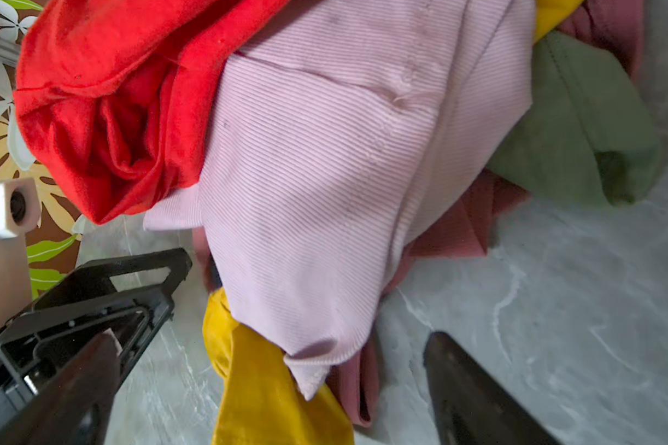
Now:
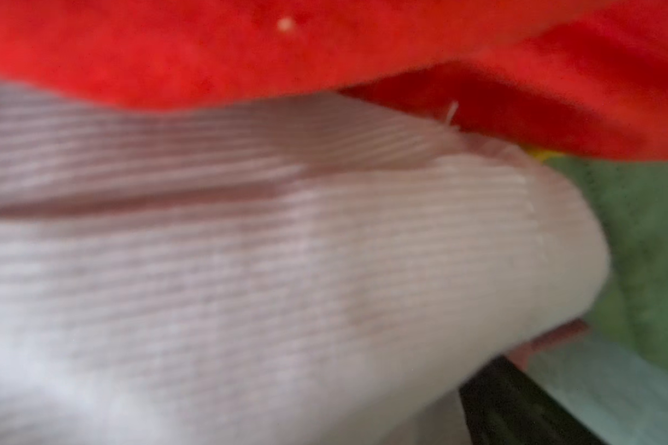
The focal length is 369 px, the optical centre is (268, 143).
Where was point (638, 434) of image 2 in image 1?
[547, 261]
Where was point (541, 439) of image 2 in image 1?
on the gripper
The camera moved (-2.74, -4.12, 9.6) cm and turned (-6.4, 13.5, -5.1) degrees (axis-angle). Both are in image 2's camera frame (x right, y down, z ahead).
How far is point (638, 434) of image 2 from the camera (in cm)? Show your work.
Same point in image 1: (547, 261)
Lens distortion: small, but non-square pixels can throw off triangulation
Depth: about 11.0 cm
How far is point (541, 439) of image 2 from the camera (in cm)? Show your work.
Same point in image 1: it moves with the camera, so can't triangulate
Depth: about 6.2 cm
